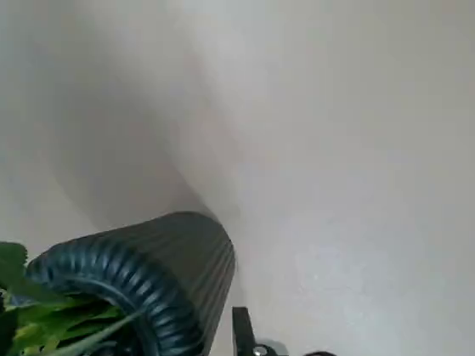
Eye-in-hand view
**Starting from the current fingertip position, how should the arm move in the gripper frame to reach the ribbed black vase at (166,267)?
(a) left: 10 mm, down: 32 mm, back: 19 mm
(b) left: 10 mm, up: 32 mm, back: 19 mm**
b

